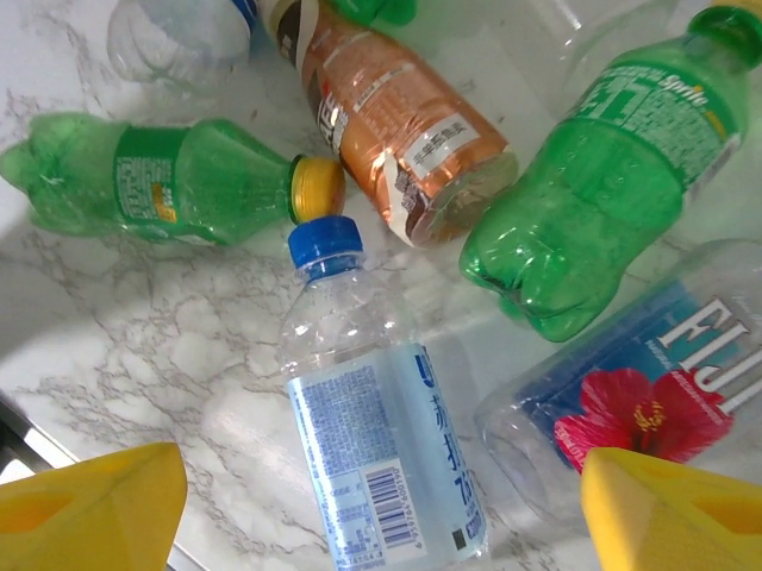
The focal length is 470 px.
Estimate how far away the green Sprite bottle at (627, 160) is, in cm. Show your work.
Actual span ≈ 5.3 cm
Endpoints: (572, 114), (682, 206)
Span in pixels = sqrt((682 - 572)^2 + (206 - 114)^2) = 143 px
Distance = focal length * actual span / span in pixels = 470 * 5.3 / 143 = 17.4 cm
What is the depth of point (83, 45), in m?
0.29
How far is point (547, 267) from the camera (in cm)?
17.1
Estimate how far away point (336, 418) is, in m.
0.17
